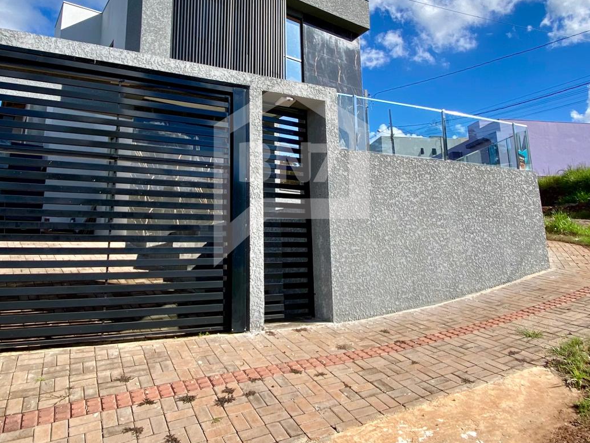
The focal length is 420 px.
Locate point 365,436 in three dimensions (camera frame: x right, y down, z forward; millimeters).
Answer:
(449, 1355, 2910)

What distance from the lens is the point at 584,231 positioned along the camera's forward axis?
1165 centimetres

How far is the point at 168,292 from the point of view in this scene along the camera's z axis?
474 cm

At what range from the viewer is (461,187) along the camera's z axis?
22.9 feet

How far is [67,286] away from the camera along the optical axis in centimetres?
423

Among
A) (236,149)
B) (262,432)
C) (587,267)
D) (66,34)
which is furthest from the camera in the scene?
(66,34)

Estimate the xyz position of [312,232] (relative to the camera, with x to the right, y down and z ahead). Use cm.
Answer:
(23, 10, 574)

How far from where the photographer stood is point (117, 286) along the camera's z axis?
14.5ft

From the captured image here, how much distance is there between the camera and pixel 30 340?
412cm

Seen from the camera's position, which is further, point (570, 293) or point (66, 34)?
point (66, 34)

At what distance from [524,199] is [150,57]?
7.17m

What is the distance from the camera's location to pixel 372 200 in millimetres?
5895

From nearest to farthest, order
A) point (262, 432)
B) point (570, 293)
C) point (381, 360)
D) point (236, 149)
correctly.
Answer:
point (262, 432), point (381, 360), point (236, 149), point (570, 293)

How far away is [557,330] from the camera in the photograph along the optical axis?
4.90 metres

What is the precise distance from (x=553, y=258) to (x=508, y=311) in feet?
14.1

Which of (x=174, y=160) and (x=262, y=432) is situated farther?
(x=174, y=160)

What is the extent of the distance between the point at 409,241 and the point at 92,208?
167 inches

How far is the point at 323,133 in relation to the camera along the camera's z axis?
564 cm

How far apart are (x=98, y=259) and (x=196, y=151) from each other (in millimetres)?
1553

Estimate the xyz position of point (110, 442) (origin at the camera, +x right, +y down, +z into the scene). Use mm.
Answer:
(-1153, 1346, 2803)

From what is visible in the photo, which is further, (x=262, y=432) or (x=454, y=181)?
(x=454, y=181)

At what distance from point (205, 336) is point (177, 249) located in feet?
3.34

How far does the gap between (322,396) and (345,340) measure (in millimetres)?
1422
